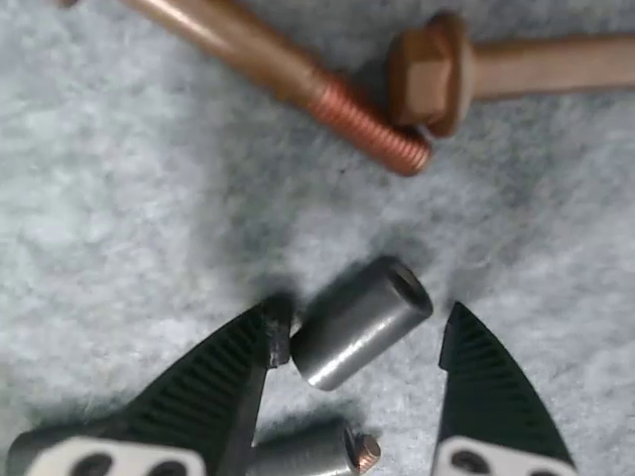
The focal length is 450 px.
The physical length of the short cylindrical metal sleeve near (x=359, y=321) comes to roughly 3.7 cm.
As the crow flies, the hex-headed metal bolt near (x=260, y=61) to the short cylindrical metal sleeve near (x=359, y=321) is 6.0 cm.
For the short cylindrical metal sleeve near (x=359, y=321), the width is 2.1 cm.
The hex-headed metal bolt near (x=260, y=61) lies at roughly 7.6 cm from the camera.
